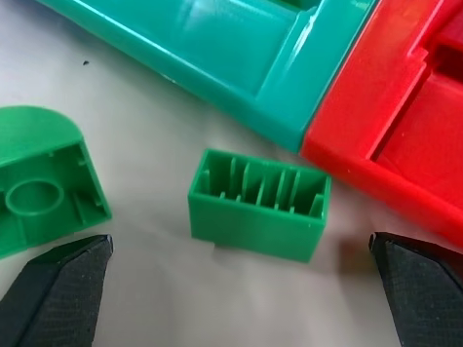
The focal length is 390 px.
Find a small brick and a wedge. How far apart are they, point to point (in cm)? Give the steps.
Small brick: at (259, 205), depth ≈ 9.2 cm
Wedge: at (1, 191), depth ≈ 8.8 cm
Offset in the image plane ≈ 6.0 cm
Depth offset = 9.2 − 8.8 = 0.4 cm
Total distance = √(offset in the image plane² + depth offset²) = √(6.0² + 0.4²) = 6.0 cm
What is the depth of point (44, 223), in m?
0.10
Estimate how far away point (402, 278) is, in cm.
8.3
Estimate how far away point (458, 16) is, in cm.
8.1
